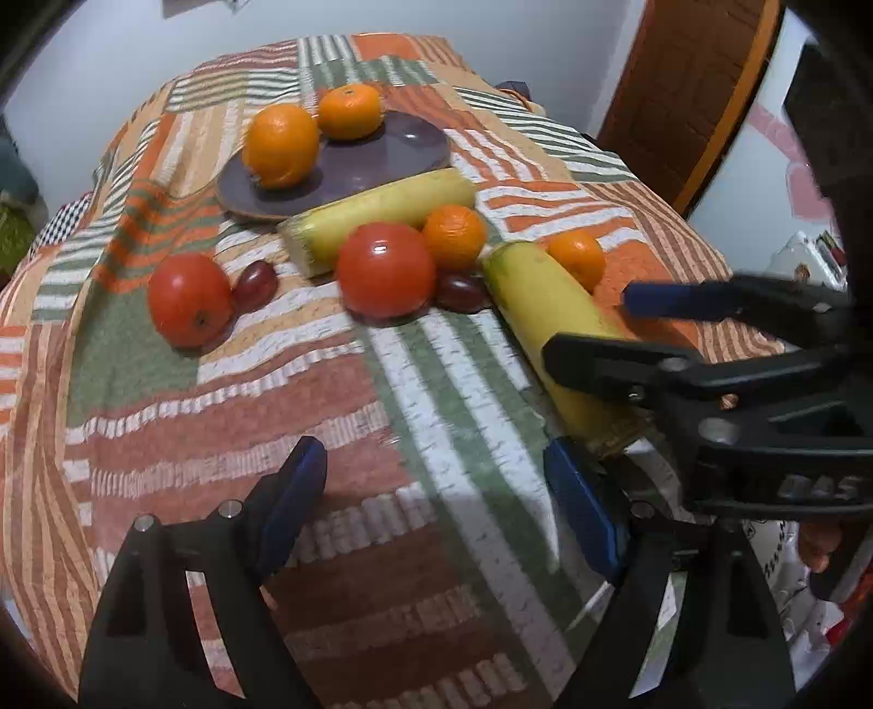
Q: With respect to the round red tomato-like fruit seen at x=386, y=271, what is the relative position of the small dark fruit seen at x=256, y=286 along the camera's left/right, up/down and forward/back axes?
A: Left by 71mm, down by 0mm, forward by 13mm
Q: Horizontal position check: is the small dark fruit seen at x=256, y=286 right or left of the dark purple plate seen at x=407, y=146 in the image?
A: Left
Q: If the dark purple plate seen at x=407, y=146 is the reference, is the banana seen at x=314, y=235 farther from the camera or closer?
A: Closer
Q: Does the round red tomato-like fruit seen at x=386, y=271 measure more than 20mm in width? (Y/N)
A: Y
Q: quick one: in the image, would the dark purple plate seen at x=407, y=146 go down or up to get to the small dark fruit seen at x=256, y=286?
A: Down
